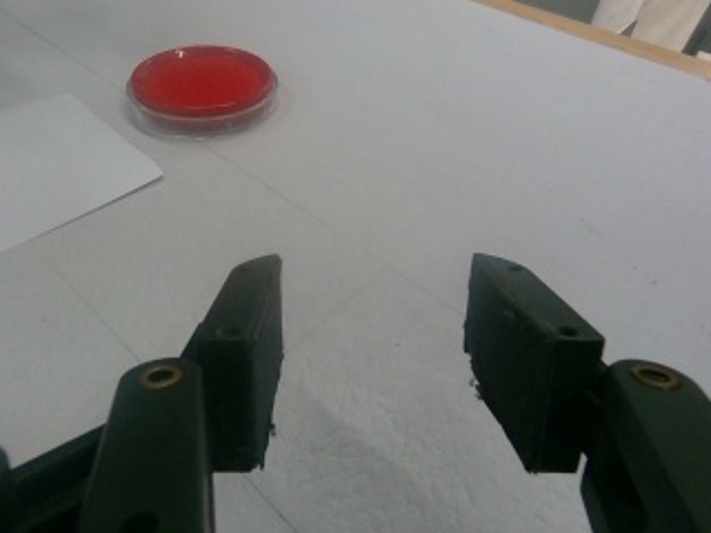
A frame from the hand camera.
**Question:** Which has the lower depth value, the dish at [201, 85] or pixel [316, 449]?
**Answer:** pixel [316, 449]

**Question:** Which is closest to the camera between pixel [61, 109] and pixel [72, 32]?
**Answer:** pixel [61, 109]

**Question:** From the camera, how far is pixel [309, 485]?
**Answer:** ~13.2 centimetres

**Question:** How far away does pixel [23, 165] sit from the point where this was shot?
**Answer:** ~21.5 centimetres

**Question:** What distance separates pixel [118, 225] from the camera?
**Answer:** ~19.4 centimetres

